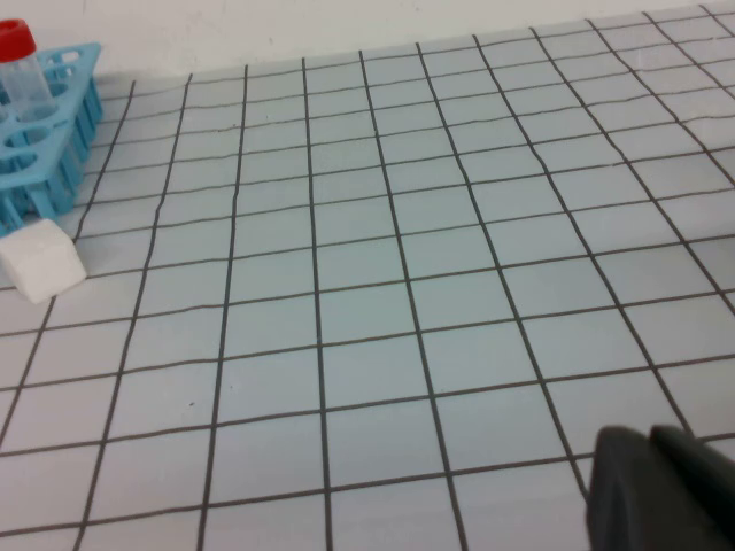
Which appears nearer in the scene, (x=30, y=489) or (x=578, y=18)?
(x=30, y=489)

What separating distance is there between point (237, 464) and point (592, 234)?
0.747 ft

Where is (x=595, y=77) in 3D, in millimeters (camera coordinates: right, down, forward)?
(178, -155, 524)

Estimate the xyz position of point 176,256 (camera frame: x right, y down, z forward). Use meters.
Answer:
(-0.106, -0.016, 0.405)

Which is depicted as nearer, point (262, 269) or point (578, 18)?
point (262, 269)

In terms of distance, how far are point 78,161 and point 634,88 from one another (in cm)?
39.4

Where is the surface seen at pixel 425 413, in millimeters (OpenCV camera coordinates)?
(29, 57, 304)

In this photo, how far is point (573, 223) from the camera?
394 millimetres

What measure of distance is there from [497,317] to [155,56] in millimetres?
392

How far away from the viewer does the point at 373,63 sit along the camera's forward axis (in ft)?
1.888

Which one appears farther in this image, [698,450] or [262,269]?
[262,269]

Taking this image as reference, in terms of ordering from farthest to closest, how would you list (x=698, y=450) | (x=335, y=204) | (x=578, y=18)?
1. (x=578, y=18)
2. (x=335, y=204)
3. (x=698, y=450)

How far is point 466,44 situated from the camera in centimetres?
58.7

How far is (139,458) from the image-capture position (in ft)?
0.985

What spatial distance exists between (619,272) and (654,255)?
0.024m

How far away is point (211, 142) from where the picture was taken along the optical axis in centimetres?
50.2

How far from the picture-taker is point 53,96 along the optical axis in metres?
0.488

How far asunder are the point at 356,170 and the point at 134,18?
0.805ft

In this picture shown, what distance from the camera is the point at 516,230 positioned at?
395 mm

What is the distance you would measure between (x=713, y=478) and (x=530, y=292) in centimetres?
26.7

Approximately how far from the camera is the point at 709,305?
0.338 metres

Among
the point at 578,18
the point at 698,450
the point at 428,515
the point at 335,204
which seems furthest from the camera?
the point at 578,18

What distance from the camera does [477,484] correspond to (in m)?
0.275
